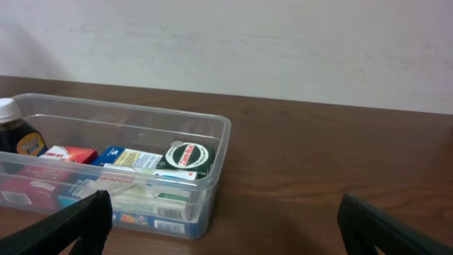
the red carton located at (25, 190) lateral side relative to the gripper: left
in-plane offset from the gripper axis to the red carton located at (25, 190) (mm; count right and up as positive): -232, -107
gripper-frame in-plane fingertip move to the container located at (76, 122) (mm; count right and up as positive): -231, -70
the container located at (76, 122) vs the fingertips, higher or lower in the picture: higher
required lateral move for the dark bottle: left
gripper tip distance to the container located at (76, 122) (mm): 347
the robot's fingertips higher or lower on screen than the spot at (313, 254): higher
